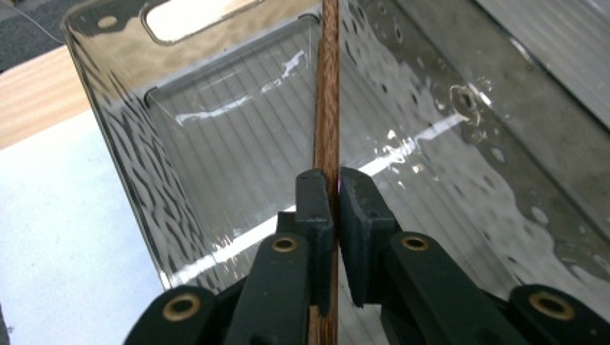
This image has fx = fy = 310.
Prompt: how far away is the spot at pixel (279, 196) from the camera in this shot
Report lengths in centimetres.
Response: around 20.3cm

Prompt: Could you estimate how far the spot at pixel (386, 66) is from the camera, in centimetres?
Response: around 20.2cm

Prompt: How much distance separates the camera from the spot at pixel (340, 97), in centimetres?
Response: around 22.6cm

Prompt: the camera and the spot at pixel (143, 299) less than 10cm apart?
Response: no

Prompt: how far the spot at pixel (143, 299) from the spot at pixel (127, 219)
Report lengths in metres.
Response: around 0.053m

